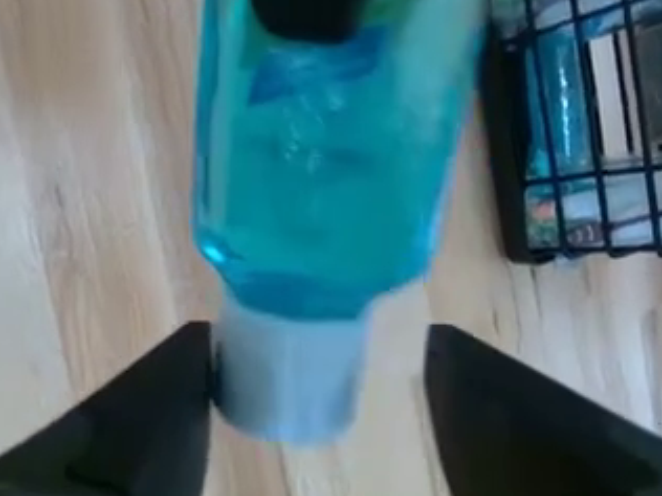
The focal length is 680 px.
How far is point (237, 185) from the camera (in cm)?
8.9
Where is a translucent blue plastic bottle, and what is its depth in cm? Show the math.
Pixel: (327, 120)
Edge pixels: (197, 128), (451, 155)
Size in pixels = sqrt((451 - 197)**2 + (155 - 128)**2) = 255 px
Real size ~ 3.3 cm
Depth = focal length * real size / size in pixels = 680 * 3.3 / 255 = 8.8 cm
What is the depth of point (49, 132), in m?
0.235
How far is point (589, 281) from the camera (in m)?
0.400
